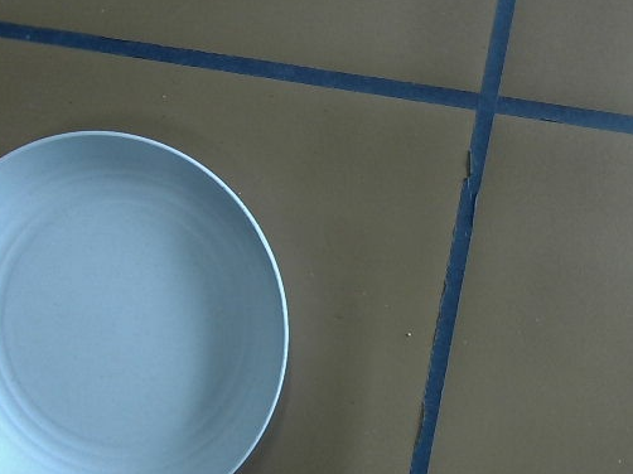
> How far is the spot at column 537, row 421 from me, looking through this camera? Give it in mm.
About 330 mm
> In the actual world, the spot at column 320, row 431 is how far from the spot at column 626, row 382? Give it in mm.
About 178 mm
> How far is the spot at column 204, row 245 to the spot at column 537, row 421? Give it in mm.
About 219 mm
